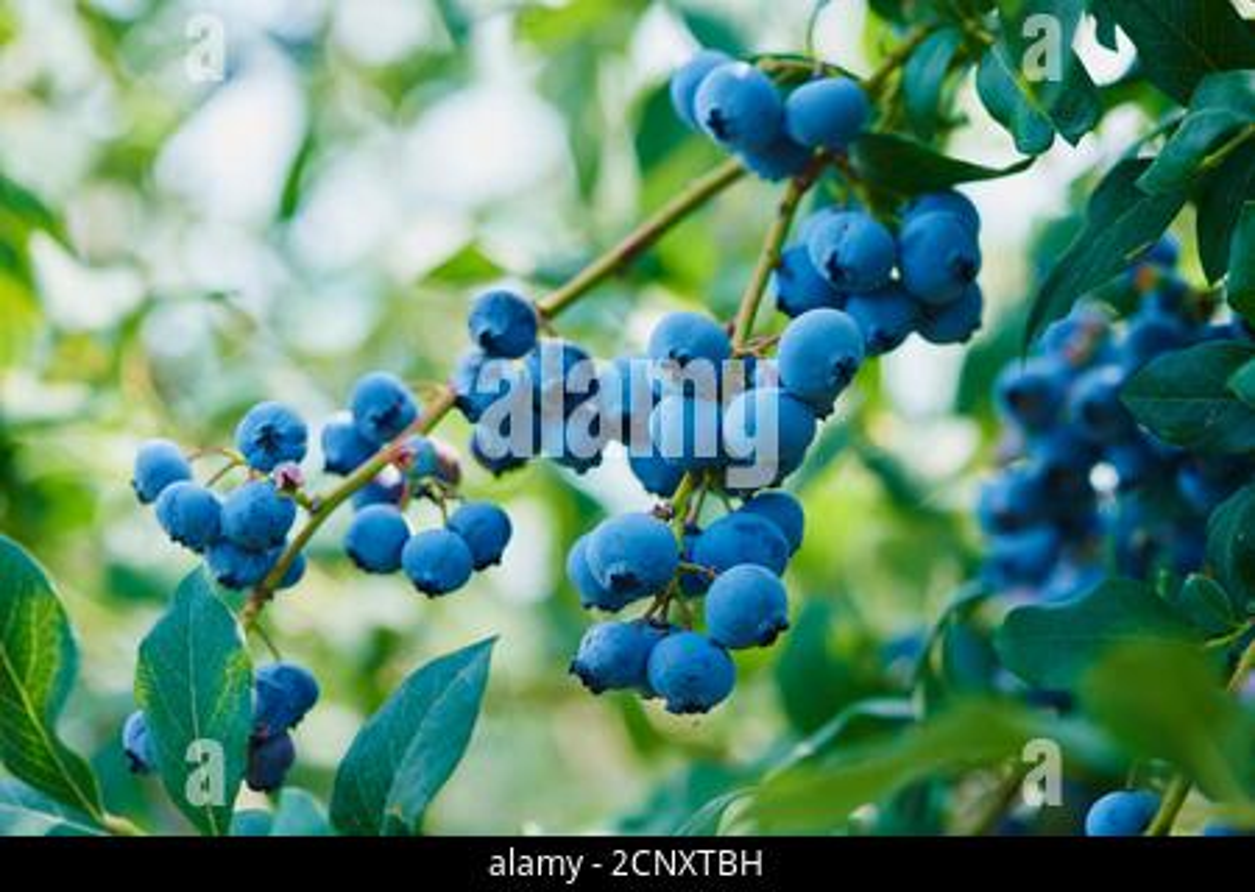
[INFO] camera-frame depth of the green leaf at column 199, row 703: 49.0 centimeters
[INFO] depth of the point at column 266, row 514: 49.3 centimeters
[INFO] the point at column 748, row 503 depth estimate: 48.3 centimeters
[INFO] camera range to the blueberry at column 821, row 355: 47.3 centimeters
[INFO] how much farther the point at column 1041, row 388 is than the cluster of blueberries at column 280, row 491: 14.8 centimeters
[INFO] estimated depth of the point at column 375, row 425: 52.5 centimeters
